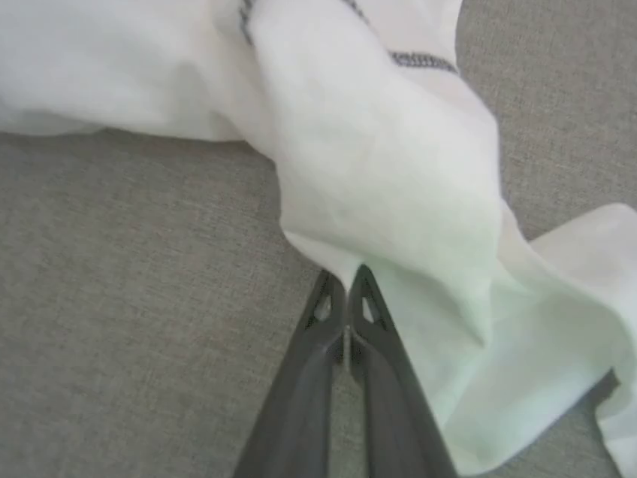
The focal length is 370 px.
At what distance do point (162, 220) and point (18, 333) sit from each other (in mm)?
56

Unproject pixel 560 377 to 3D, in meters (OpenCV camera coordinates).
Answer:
(0.073, 0.042, 0.108)

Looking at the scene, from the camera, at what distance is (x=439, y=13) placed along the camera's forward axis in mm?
141

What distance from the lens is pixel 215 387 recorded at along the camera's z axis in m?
0.112

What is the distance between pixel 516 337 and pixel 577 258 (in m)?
0.031

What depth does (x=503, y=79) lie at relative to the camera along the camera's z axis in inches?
5.36

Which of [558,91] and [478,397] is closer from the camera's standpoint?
[478,397]

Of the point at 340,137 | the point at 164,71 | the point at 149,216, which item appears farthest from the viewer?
the point at 149,216

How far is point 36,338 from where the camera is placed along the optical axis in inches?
4.57

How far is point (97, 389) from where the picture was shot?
11.3cm

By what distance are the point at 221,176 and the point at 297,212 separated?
0.049 meters

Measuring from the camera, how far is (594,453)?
0.355ft

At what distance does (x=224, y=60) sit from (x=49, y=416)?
11.5 cm

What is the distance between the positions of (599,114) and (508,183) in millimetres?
49

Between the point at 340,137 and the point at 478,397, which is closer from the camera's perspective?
the point at 340,137

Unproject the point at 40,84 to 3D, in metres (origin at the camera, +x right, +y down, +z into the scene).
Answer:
(-0.074, -0.041, 0.100)

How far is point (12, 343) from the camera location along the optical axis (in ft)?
0.380

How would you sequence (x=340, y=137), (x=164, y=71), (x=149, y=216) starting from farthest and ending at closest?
(x=149, y=216) > (x=164, y=71) > (x=340, y=137)

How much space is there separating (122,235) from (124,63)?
5.3 centimetres

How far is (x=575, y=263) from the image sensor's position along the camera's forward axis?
110mm

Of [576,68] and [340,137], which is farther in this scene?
[576,68]

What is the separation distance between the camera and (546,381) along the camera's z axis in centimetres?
10.9

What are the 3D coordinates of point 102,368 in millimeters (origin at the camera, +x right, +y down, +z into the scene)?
(-66, 40, 114)
